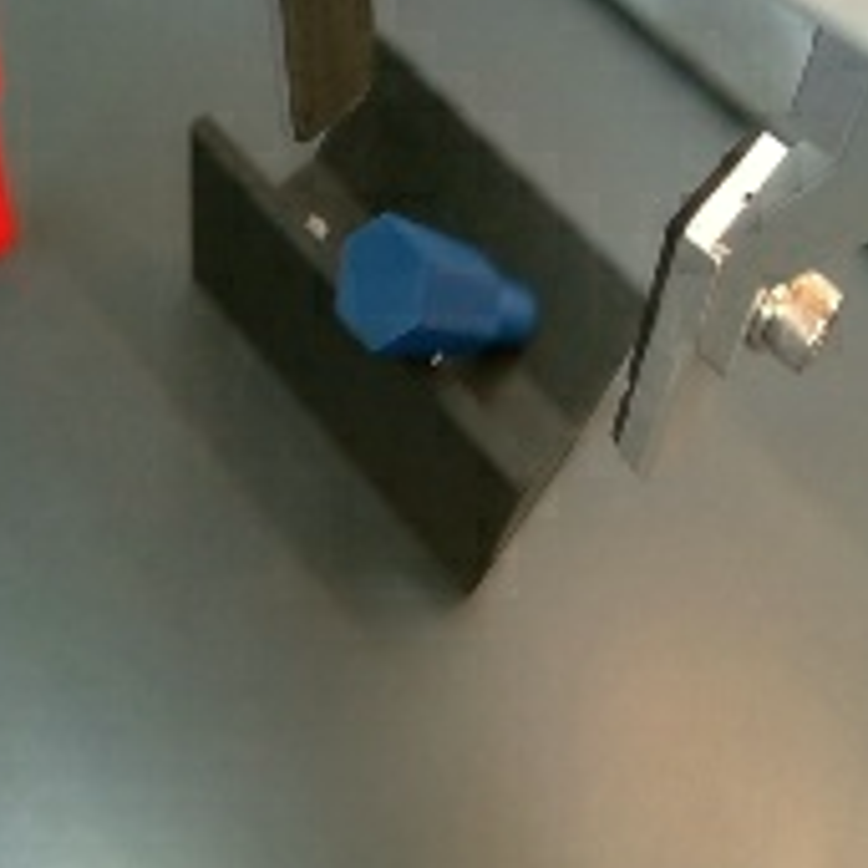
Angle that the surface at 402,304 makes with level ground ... 52°
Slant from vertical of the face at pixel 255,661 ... 90°
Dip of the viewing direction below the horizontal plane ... 55°
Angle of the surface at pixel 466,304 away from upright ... 24°
